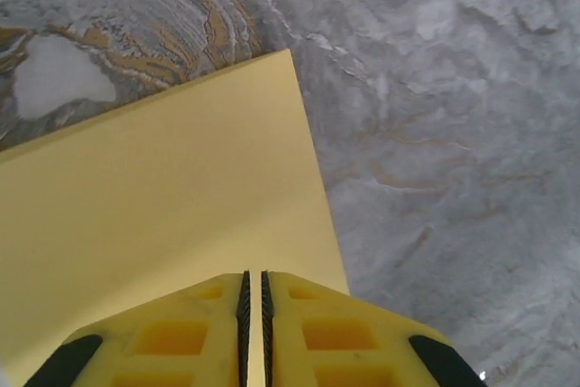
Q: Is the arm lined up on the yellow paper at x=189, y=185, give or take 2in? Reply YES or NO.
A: YES
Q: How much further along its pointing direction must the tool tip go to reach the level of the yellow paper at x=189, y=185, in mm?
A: 18mm
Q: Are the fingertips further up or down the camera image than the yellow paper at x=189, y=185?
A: down
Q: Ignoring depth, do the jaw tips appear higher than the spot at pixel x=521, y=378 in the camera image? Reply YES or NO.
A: YES
